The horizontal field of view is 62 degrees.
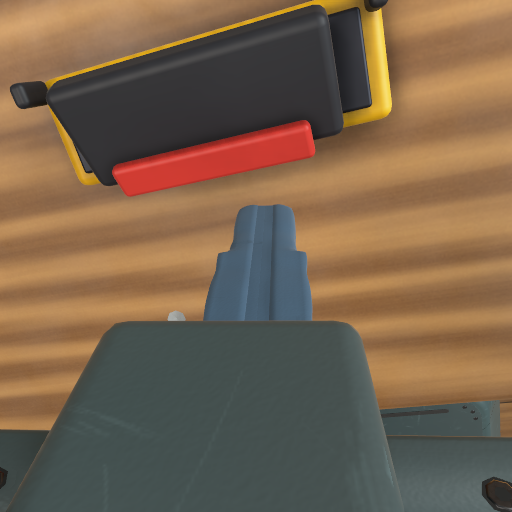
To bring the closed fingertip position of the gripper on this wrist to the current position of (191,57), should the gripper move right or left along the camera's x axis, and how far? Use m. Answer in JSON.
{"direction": "left", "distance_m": 0.031}

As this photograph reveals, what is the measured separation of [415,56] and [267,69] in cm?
8.9

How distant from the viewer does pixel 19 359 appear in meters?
0.346

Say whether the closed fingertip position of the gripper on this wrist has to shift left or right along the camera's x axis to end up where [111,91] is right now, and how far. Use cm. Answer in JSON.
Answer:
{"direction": "left", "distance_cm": 6.8}

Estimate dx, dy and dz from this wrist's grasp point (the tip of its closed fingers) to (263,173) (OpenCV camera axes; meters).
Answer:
(0.000, -0.037, 0.084)

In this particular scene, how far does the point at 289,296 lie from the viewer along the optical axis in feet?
0.357

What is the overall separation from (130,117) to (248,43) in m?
0.064

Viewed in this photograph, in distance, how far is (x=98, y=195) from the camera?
10.76 inches

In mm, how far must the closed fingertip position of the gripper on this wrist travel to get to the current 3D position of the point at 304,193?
93

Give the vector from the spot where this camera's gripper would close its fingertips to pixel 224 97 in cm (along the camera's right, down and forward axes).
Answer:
(-1.8, -5.7, 1.8)

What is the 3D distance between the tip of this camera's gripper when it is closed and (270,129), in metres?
0.051

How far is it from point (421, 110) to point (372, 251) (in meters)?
0.085

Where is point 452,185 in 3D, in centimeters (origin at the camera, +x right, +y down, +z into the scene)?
(11.2, -4.0, 24.0)

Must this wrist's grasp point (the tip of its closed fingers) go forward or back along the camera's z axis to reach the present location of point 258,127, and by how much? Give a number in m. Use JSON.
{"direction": "forward", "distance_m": 0.028}

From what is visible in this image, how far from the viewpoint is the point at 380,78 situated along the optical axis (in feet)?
0.665

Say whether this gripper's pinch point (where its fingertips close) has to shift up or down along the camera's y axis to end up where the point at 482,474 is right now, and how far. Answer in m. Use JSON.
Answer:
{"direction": "down", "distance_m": 0.041}

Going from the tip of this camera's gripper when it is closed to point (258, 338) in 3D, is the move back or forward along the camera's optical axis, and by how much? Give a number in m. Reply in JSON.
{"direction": "back", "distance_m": 0.120}

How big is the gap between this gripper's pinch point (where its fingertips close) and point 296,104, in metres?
0.059

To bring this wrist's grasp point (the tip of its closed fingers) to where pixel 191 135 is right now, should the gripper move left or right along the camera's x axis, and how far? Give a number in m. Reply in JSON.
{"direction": "left", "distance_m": 0.035}

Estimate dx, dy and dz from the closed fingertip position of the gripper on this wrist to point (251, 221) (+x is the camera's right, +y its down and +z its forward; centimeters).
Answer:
(-0.6, 0.0, -1.9)
